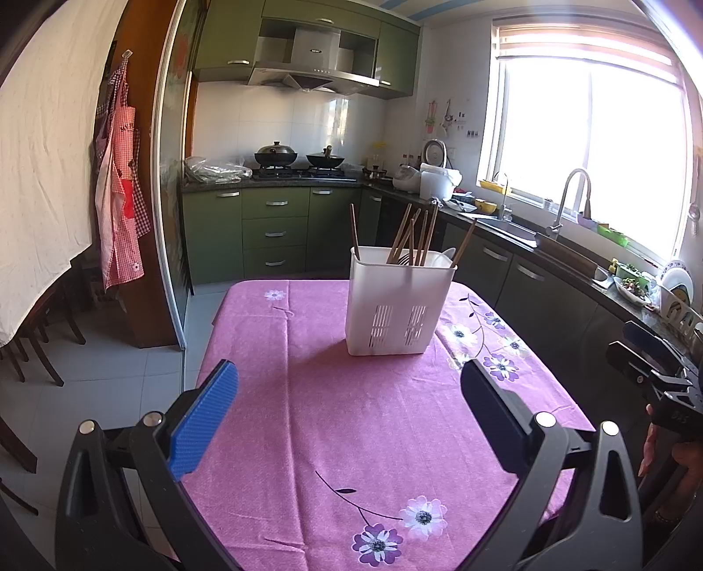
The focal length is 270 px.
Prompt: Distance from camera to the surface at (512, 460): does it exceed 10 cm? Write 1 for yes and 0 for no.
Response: 0

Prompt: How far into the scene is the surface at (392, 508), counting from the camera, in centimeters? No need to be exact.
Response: ~20 cm

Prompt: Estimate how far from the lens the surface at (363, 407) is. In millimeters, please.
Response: ~326 mm

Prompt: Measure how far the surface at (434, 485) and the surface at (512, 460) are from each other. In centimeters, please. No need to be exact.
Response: ~24 cm

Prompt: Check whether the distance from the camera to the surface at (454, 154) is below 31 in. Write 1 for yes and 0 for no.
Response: 0

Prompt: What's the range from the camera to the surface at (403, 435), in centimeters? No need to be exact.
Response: ~29 cm

